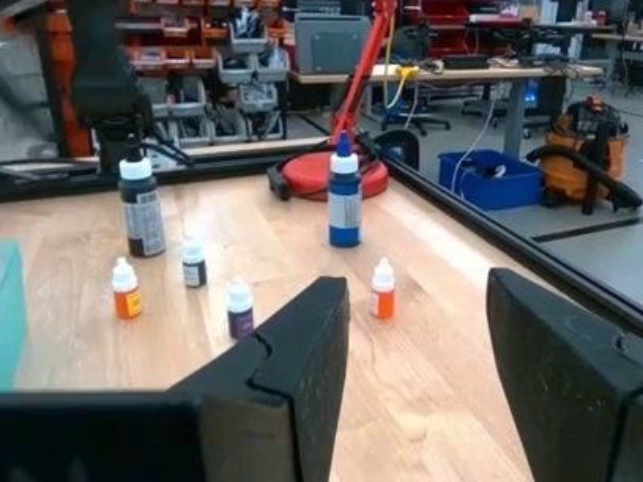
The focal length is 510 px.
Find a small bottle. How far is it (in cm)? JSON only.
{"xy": [123, 274], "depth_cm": 40.1}
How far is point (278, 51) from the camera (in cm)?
231.1
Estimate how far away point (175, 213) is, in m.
0.612
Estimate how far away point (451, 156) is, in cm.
308.7
